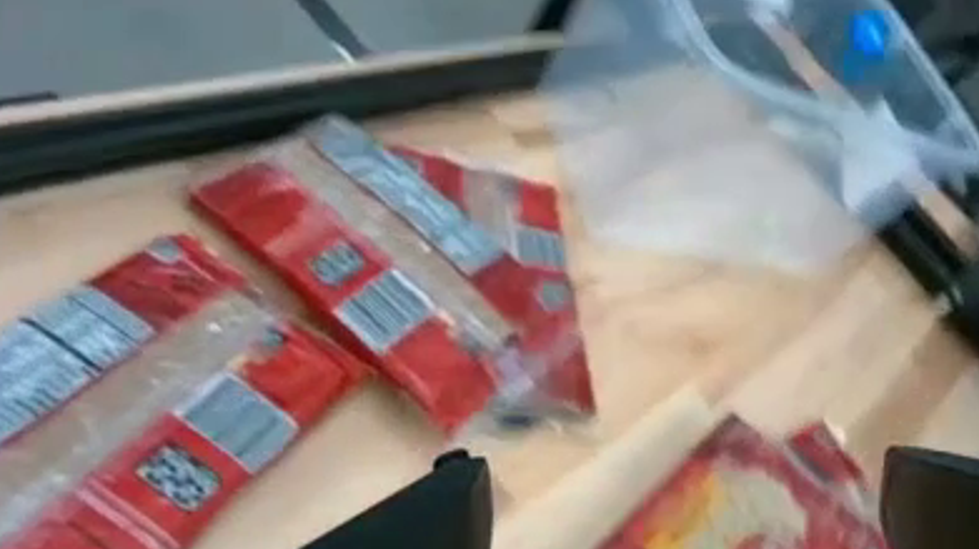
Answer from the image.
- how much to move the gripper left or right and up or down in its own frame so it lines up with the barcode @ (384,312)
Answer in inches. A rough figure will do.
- Shift 5in left and 2in down.
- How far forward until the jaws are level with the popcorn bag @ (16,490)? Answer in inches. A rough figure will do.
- The popcorn bag @ (16,490) is 5in ahead.
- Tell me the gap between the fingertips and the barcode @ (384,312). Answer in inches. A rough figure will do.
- About 11in.
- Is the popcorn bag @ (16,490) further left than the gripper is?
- yes
